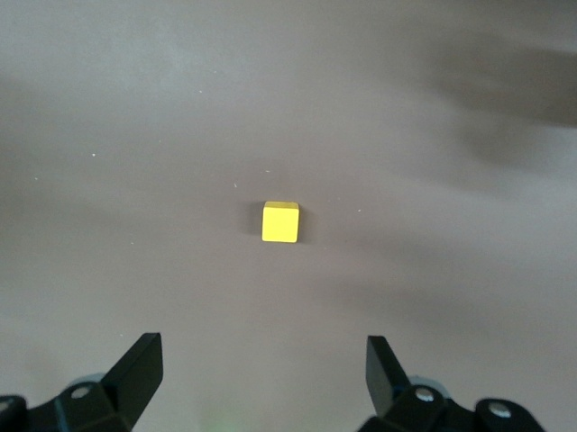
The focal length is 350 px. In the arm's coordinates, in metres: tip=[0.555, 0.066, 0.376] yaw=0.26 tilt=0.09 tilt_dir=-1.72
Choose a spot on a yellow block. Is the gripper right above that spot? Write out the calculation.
Yellow block: at (279, 215)
Going straight down, the gripper lands at: (289, 213)
Error right in the picture ~ -0.013 m
Error up in the picture ~ -0.003 m
Picture right, in the arm's axes = (cos(yaw), sin(yaw)) = (cos(0.26), sin(0.26)) = (0.966, 0.257)
Picture up, in the arm's axes = (-sin(yaw), cos(yaw)) = (-0.257, 0.966)
Move = error right * picture right + error up * picture up = -0.013 * (0.966, 0.257) + (-0.003) * (-0.257, 0.966) = (-0.012, -0.006) m
Goal = tip + move = (0.555, 0.066) + (-0.012, -0.006) = (0.543, 0.060) m
Length of the move = sqrt((-0.012)**2 + (-0.006)**2) = 0.013 m
Lined up (within 0.02 m)? 0.013 < 0.02, so yes
